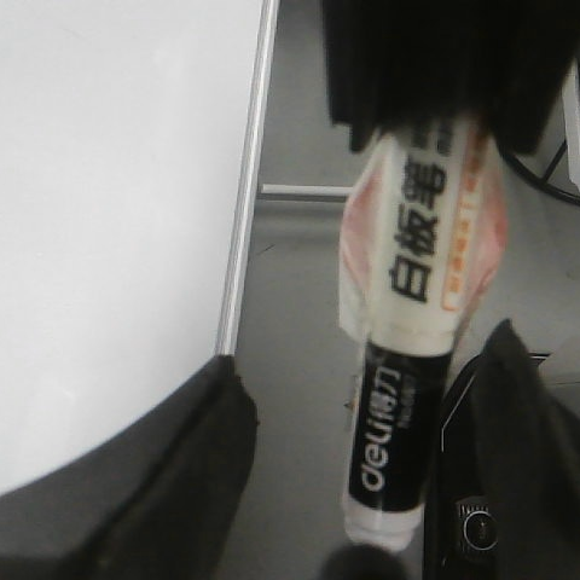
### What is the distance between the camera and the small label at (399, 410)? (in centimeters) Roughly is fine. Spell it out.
Ten centimetres

